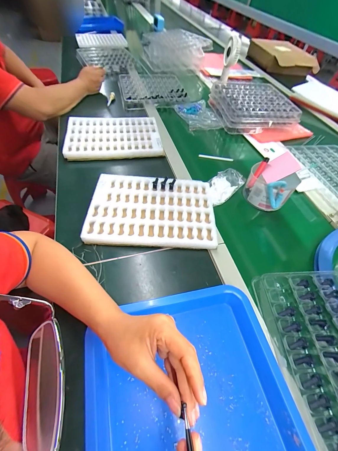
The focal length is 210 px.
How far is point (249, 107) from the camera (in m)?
0.77
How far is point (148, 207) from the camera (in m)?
0.47
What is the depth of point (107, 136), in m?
0.63
